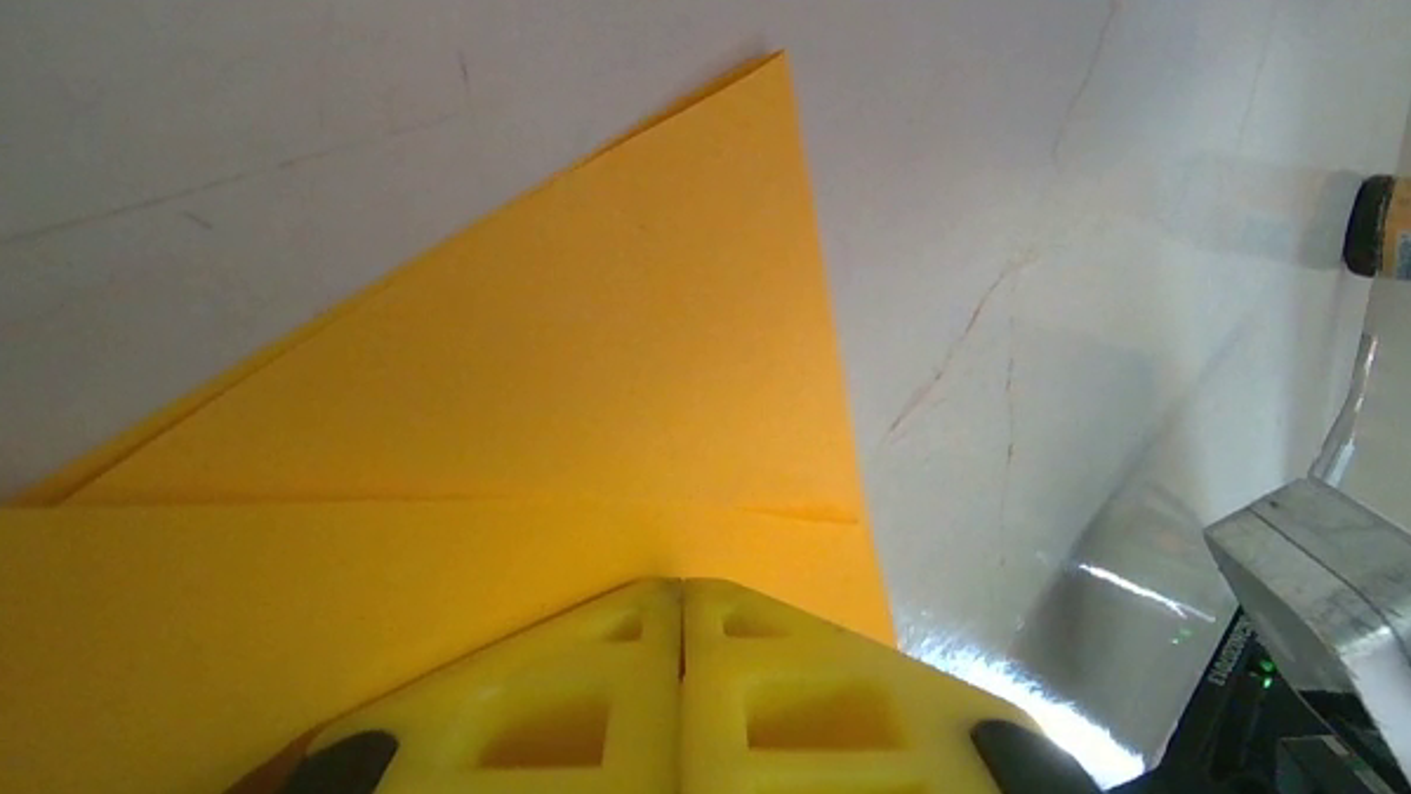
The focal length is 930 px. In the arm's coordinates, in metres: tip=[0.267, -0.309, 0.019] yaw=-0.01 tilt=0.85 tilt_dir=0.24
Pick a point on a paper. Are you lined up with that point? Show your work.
Paper: at (114, 660)
Spot straight below the gripper: (657, 614)
Error right in the picture ≈ -0.047 m
Error up in the picture ≈ 0.022 m (as if seen from straight overhead; perspective puts the point's pixel below the landing spot)
Picture right, in the arm's axes = (cos(yaw), sin(yaw)) = (cos(-0.01), sin(-0.01)) = (1.000, -0.010)
Picture up, in the arm's axes = (-sin(yaw), cos(yaw)) = (0.010, 1.000)
Move = error right × picture right + error up × picture up = -0.047 × (1.000, -0.010) + 0.022 × (0.010, 1.000) = (-0.047, 0.022) m
Target = tip + move = (0.267, -0.309) + (-0.047, 0.022) = (0.220, -0.287) m
Distance to move = √((-0.047)² + 0.022²) = 0.052 m
Lined up (within 0.02 m)? 0.052 ≥ 0.02, so no
